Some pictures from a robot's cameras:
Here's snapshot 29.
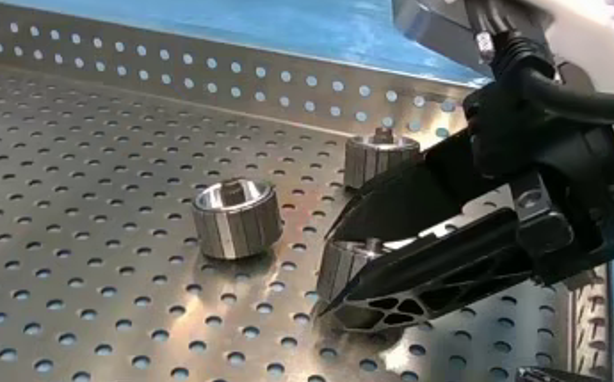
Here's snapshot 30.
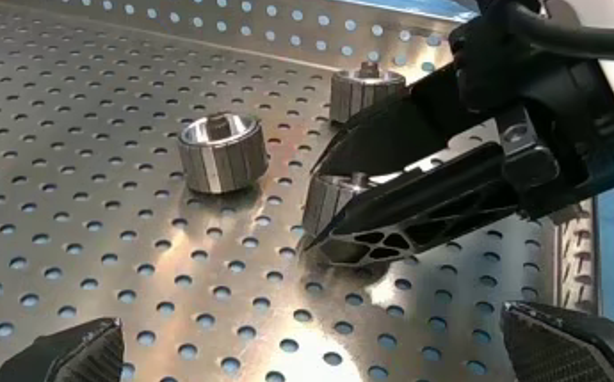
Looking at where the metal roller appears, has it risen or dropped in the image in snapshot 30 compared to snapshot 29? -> risen
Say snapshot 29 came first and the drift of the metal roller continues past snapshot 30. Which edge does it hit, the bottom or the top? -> the top
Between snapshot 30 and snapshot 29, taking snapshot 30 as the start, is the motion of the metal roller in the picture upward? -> no
